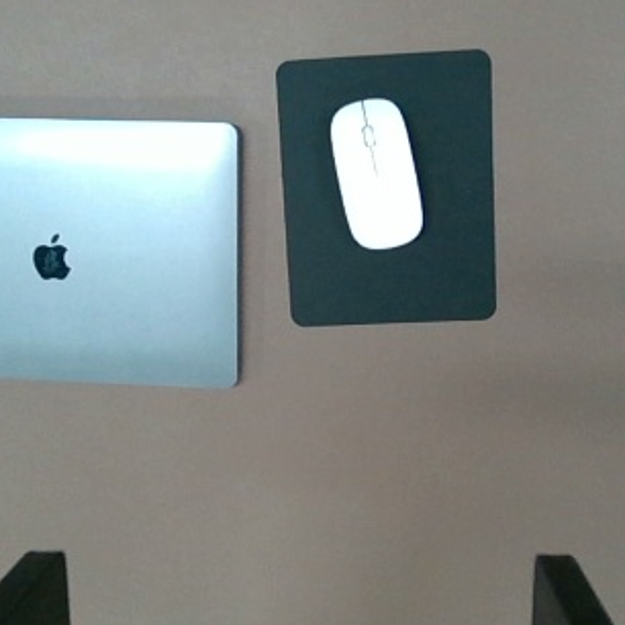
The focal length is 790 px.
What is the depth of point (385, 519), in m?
0.669
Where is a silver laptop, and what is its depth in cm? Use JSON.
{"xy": [45, 248], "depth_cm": 63.5}
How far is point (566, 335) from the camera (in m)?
0.634
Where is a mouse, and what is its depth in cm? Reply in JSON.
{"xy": [368, 129], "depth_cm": 59.4}
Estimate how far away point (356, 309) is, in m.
0.639
